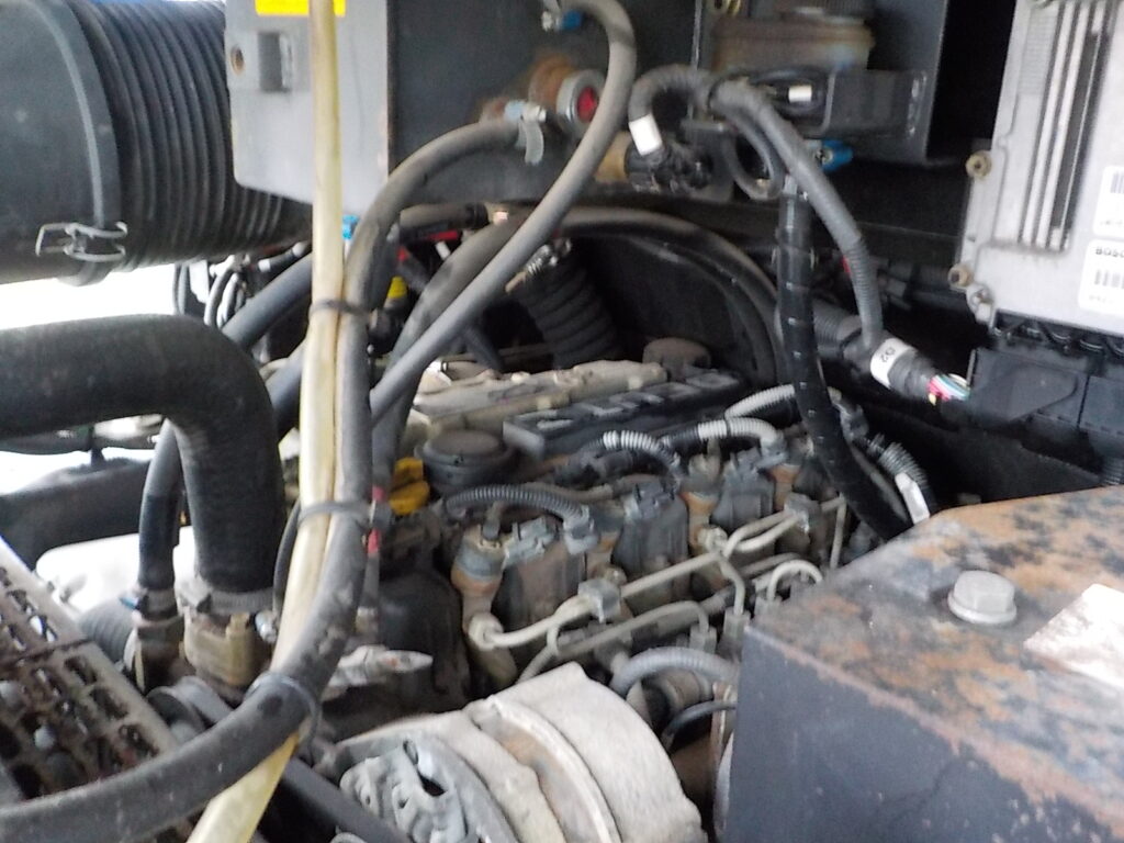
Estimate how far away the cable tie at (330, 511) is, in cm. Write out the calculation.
Edges: (295, 510), (373, 515)
Real size ≈ 4.6 cm
Apparent size = √((373 - 295)² + (515 - 510)²) = 78 px
Focal length ≈ 970 px
Depth = focal length · real size / apparent size = 970 · 4.6 / 78 = 57.2 cm
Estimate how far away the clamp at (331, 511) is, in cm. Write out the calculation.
Edges: (299, 511), (372, 515)
Real size ≈ 4.3 cm
Apparent size = √((372 - 299)² + (515 - 511)²) = 73 px
Depth = focal length · real size / apparent size = 970 · 4.3 / 73 = 57.1 cm
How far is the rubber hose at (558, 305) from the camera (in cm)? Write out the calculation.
Edges: (547, 267), (605, 359)
Real size ≈ 11.0 cm
Apparent size = √((605 - 547)² + (359 - 267)²) = 109 px
Depth = focal length · real size / apparent size = 970 · 11.0 / 109 = 97.9 cm
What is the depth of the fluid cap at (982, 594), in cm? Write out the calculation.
Edges: (947, 598), (1015, 598)
Real size ≈ 3.4 cm
Apparent size = 1015 - 947 = 68 px
Depth = focal length · real size / apparent size = 970 · 3.4 / 68 = 48.5 cm
